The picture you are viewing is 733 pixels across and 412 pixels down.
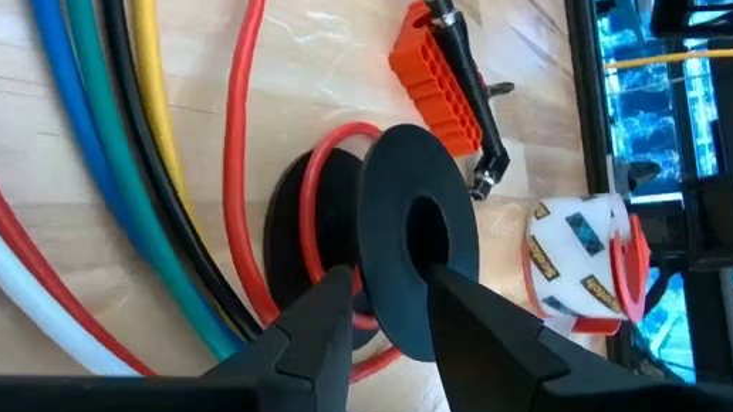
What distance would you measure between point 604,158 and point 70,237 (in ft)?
1.78

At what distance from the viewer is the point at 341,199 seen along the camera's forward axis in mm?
146

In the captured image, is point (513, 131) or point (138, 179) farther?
point (513, 131)

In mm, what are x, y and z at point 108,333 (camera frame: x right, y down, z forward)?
(-50, 25, 86)

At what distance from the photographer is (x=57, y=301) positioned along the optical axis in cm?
7.7

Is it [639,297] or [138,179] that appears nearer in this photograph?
[138,179]

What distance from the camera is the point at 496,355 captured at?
6.6cm

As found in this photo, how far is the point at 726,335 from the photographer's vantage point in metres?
0.74

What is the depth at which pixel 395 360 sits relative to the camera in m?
0.17

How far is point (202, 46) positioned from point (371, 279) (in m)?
0.07

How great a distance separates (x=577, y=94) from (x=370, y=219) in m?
0.48

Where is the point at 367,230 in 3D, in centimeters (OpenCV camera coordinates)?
(0.0, 0.6, 10.7)

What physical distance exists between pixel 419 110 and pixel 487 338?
15.0 cm

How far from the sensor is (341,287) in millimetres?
86

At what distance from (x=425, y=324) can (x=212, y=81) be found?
0.271 ft

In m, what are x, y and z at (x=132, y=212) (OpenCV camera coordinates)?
(-0.047, 0.001, 0.089)

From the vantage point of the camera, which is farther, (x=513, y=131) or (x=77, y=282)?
(x=513, y=131)

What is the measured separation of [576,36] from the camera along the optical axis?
52.5 cm

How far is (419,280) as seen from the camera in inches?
4.73

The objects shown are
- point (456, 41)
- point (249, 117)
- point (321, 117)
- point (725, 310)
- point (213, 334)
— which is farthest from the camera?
point (725, 310)

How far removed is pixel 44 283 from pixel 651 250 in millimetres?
541

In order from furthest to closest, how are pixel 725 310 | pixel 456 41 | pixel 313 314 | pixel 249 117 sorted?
pixel 725 310 → pixel 456 41 → pixel 249 117 → pixel 313 314

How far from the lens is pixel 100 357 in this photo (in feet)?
0.27
